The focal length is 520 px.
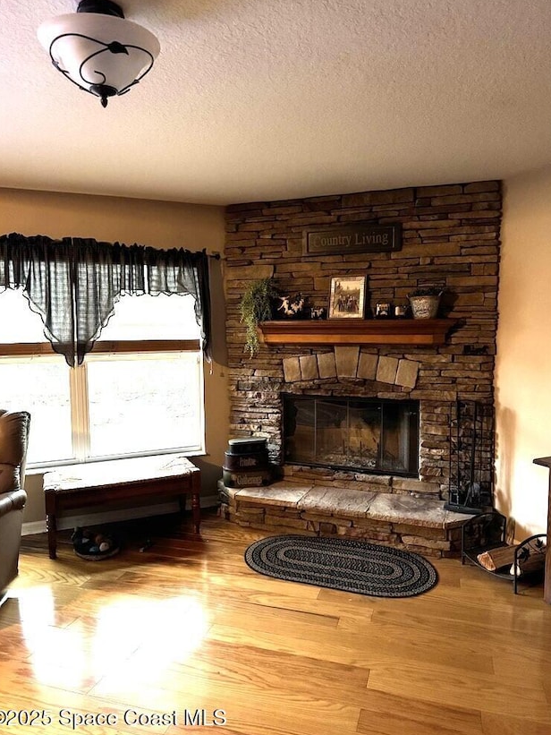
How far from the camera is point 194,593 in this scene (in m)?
2.89

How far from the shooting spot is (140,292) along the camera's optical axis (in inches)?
151

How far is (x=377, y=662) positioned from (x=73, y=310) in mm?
2866

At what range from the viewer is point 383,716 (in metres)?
1.99

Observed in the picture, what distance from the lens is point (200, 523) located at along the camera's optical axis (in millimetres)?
3875

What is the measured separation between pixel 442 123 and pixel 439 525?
2.29m

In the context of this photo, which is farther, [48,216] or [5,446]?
[48,216]

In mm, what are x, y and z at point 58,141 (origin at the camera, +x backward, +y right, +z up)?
(-2692, -1117, 1160)

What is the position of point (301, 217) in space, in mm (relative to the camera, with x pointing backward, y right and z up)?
(-3940, 198, 1131)

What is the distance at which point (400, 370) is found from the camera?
375cm

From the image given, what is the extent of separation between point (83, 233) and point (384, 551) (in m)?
3.01

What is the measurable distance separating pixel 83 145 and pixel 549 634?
3376 millimetres

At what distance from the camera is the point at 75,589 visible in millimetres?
2943

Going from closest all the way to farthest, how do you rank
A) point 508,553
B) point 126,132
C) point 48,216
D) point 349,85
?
point 349,85, point 126,132, point 508,553, point 48,216

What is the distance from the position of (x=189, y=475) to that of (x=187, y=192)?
78.3 inches

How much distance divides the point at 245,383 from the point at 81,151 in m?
2.05

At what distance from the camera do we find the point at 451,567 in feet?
10.4

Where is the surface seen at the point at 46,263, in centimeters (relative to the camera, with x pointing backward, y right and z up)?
(-358, -157, 71)

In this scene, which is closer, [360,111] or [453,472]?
[360,111]

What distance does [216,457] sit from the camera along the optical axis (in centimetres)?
426

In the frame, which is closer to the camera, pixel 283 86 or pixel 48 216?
pixel 283 86

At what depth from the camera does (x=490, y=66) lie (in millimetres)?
1931

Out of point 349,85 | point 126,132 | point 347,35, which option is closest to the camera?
point 347,35
